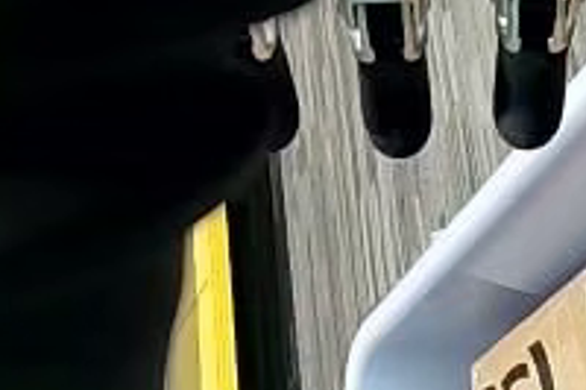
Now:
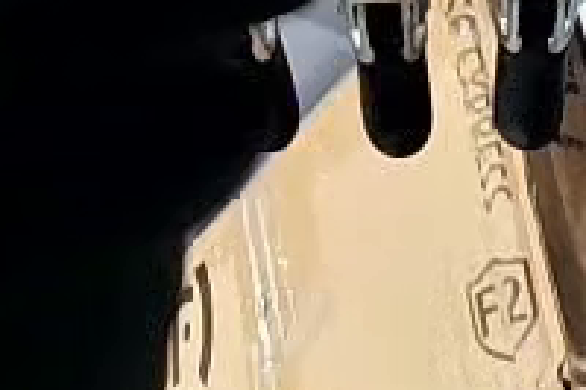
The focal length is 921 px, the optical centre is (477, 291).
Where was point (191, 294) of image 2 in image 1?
[525, 371]
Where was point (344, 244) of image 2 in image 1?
out of view
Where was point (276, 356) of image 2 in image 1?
out of view
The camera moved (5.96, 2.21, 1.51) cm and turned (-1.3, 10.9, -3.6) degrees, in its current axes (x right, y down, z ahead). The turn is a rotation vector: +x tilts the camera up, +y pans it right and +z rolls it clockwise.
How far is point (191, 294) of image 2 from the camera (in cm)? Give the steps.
Same point in image 1: (525, 371)
Lens distortion: small
Without the rotation = (525, 371) rotated by (1.3, -10.9, 3.6) degrees = (345, 348)
Disparity in x = 345 - 191 = 154 px
Pixels from centre = 345 - 477 = -132 px
Depth = (focal length * move right - pixels from centre * move ahead) / disparity = (921 * 5.96 - (-132) * 1.51) / 154 = (5489.16 - (-199.32)) / 154 = 5688.48 / 154 = 36.9 cm
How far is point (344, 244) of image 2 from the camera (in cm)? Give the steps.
Same point in image 1: out of view, so can't triangulate
Estimated depth ≈ 28.0 cm
